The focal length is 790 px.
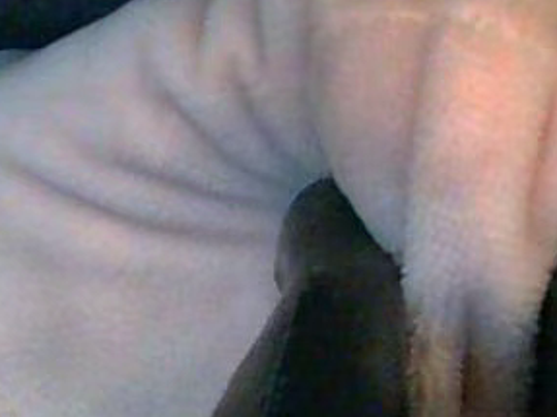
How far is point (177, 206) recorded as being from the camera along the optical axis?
0.113 meters

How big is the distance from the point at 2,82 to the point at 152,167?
0.033m

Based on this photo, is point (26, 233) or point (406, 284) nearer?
point (406, 284)

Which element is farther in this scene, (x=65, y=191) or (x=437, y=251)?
(x=65, y=191)

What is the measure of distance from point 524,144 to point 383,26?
18mm

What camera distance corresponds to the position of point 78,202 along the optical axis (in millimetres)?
118

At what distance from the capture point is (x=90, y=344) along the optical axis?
0.389ft

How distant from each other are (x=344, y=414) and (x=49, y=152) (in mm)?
72

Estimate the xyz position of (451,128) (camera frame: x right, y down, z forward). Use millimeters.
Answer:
(16, -7, 70)

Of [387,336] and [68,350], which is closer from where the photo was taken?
[387,336]

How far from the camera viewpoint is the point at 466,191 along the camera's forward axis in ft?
0.227

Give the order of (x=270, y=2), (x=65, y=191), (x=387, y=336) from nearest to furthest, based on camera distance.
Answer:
1. (x=387, y=336)
2. (x=270, y=2)
3. (x=65, y=191)

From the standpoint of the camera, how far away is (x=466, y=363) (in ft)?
0.241

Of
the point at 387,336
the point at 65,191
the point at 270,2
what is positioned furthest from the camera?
the point at 65,191

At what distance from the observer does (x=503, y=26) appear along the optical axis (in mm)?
72

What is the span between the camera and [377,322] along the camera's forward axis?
66 millimetres

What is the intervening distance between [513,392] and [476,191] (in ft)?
0.067

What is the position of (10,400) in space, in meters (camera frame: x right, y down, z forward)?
(-0.040, 0.029, 0.123)

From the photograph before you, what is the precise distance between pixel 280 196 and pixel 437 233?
3.7 centimetres

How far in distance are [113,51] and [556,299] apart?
0.071m

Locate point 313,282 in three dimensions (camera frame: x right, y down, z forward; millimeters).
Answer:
(3, 6, 70)

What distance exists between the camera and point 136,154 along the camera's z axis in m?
0.111

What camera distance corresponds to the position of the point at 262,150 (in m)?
0.101
